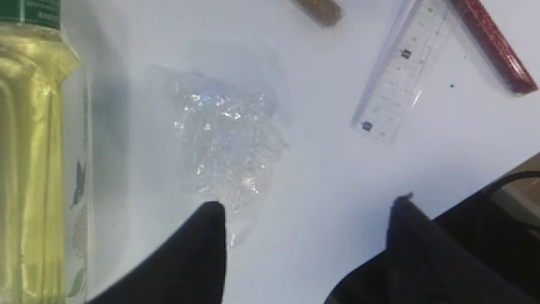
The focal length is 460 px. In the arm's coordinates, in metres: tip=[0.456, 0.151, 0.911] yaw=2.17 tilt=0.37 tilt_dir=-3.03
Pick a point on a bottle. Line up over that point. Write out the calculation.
Bottle: pixel (44, 116)
Spot straight below the gripper: (258, 155)
Gap right in the picture: about -0.095 m
Gap up in the picture: about 0.026 m
Picture right, in the arm's axes = (cos(yaw), sin(yaw)) = (cos(2.17), sin(2.17)) = (-0.564, 0.826)
Picture up, in the arm's axes = (-sin(yaw), cos(yaw)) = (-0.826, -0.564)
Move = gap right * picture right + gap up * picture up = -0.095 * (-0.564, 0.826) + 0.026 * (-0.826, -0.564) = (0.032, -0.093) m
New position = tip + move = (0.456, 0.151) + (0.032, -0.093) = (0.488, 0.058) m
Distance to move = sqrt(0.032^2 + (-0.093)^2) = 0.098 m
Already lined up (within 0.02 m)? 0.098 >= 0.02, so no
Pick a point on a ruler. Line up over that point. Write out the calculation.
Ruler: pixel (409, 53)
Spot straight below the gripper: (258, 155)
Gap right in the picture: about 0.092 m
Gap up in the picture: about 0.061 m
Picture right, in the arm's axes = (cos(yaw), sin(yaw)) = (cos(2.17), sin(2.17)) = (-0.564, 0.826)
Picture up, in the arm's axes = (-sin(yaw), cos(yaw)) = (-0.826, -0.564)
Move = gap right * picture right + gap up * picture up = 0.092 * (-0.564, 0.826) + 0.061 * (-0.826, -0.564) = (-0.102, 0.042) m
New position = tip + move = (0.456, 0.151) + (-0.102, 0.042) = (0.354, 0.193) m
Distance to move = sqrt((-0.102)^2 + 0.042^2) = 0.110 m
Already lined up (within 0.02 m)? 0.110 >= 0.02, so no
